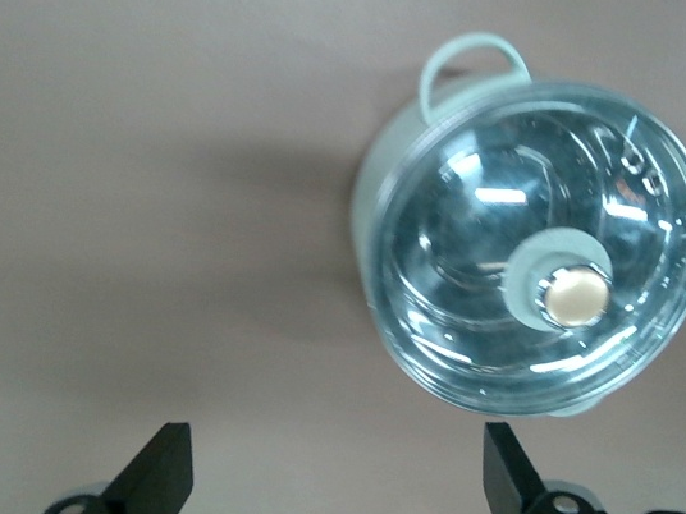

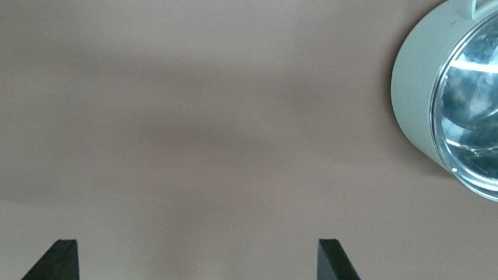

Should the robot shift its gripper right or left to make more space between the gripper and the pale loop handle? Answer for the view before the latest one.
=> Left.
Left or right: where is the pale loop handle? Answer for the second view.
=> Right.
